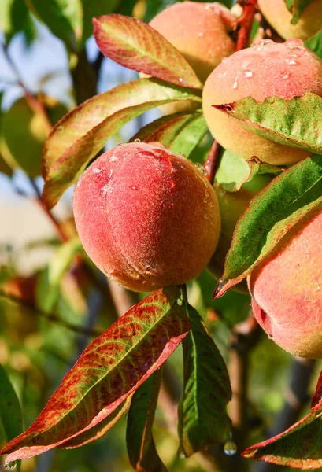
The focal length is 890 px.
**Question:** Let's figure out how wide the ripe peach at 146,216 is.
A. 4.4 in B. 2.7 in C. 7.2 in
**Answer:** B. 2.7 in

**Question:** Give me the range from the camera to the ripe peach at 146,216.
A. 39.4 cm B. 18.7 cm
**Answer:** A. 39.4 cm

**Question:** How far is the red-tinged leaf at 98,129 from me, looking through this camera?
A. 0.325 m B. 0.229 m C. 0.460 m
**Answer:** C. 0.460 m

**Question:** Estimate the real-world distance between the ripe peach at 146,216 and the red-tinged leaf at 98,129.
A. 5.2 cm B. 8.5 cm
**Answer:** B. 8.5 cm

